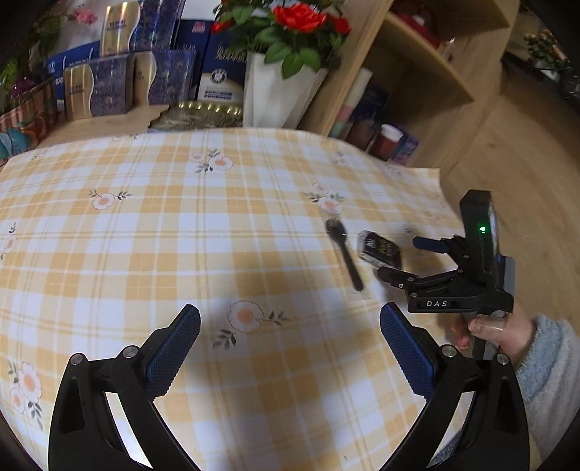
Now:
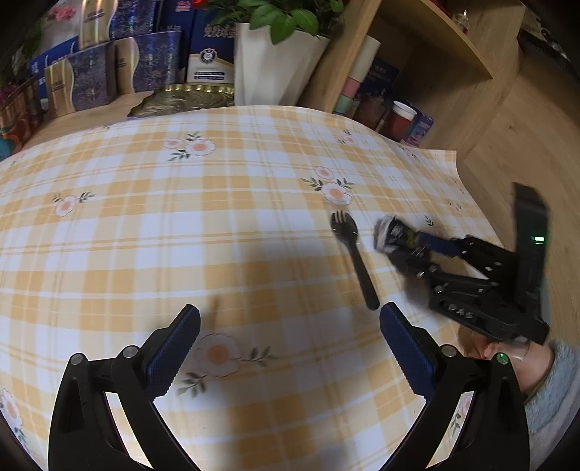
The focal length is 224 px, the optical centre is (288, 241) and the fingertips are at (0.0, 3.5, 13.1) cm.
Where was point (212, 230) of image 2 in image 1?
[237, 227]
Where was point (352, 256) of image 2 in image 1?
[342, 252]
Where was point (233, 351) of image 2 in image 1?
[256, 313]
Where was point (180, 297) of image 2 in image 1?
[215, 275]
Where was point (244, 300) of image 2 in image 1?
[263, 278]
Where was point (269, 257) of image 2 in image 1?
[281, 249]
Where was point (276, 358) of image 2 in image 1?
[288, 320]
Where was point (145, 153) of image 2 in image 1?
[173, 163]
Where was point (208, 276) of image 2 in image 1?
[236, 261]
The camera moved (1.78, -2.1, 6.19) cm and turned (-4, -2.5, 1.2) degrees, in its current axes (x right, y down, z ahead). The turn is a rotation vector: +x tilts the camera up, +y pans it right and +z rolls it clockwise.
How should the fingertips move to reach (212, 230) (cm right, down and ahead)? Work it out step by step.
Match in image 1: (237, 227)
Lens distortion: too large to triangulate
Depth ≈ 17.9 cm
Right of the camera ≈ -6.3 cm
Down from the camera ≈ -0.9 cm
From the fingertips = (right, down, depth) - fingertips = (-6.3, -0.9, 17.9) - (0.0, 3.5, 13.1) = (-6.3, -4.4, 4.8) cm
Would the fingertips close on that exact spot? no
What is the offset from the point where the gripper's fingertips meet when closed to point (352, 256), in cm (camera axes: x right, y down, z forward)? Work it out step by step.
Match in image 1: (342, 252)
Lens distortion: small
Corrected for the turn = (342, 252) rotated by (4, 2.5, -1.2) degrees = (352, 235)
Disparity in y = 235 - 256 = -21 px
Pixels from centre = 235 - 241 = -6 px
Depth = (focal length × move down - pixels from centre × move ahead) / disparity = (224 × (-2.1) - (-6) × 6.19) / (-21) = (-470.4 - (-37.14)) / (-21) = -433.26 / (-21) = 20.6 cm
Right of the camera ≈ 6.1 cm
Down from the camera ≈ 1.5 cm
From the fingertips = (right, down, depth) - fingertips = (6.1, 1.5, 20.6) - (0.0, 3.5, 13.1) = (6.1, -2.0, 7.5) cm
Would the fingertips close on that exact spot? no
